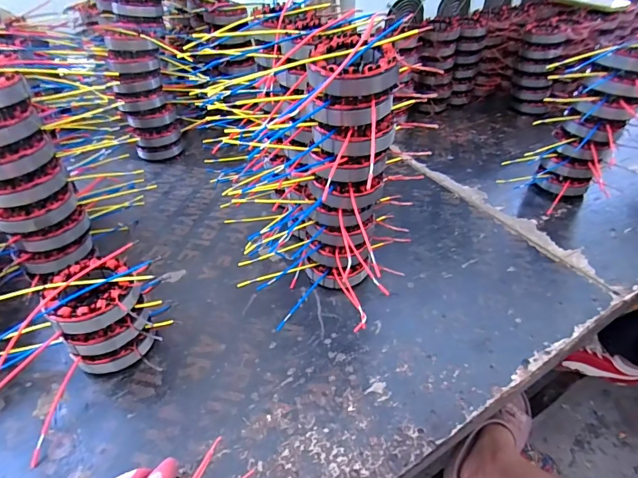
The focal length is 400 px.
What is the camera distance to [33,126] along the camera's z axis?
1.429 ft

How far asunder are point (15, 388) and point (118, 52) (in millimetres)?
547

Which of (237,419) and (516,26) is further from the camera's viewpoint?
(516,26)

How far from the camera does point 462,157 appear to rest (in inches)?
31.22

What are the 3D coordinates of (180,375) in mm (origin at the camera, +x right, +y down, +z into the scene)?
(-150, 149, 439)

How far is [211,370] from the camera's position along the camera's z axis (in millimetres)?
445

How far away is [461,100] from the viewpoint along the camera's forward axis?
0.98 metres

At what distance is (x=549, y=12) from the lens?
1000mm

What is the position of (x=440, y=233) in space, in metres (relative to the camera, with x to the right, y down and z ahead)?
(0.186, -0.008, 0.619)

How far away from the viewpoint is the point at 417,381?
43.3 centimetres

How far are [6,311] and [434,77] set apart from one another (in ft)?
2.91

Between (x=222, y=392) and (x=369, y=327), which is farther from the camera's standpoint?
(x=369, y=327)

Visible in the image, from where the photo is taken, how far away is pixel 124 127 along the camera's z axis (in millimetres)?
747

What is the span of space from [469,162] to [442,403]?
50.9cm

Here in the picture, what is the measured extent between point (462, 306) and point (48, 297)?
460 mm

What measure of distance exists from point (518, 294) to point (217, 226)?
1.464 feet

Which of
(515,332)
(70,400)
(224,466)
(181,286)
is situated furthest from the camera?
(181,286)

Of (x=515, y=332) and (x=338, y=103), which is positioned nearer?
(x=338, y=103)

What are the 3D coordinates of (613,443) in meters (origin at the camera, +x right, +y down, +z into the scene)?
(0.655, 0.457, 0.899)

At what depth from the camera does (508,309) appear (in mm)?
502

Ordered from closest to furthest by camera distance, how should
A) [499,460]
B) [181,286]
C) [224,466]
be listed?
[224,466]
[181,286]
[499,460]

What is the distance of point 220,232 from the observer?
63.3 cm

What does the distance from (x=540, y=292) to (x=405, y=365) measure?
22.0cm
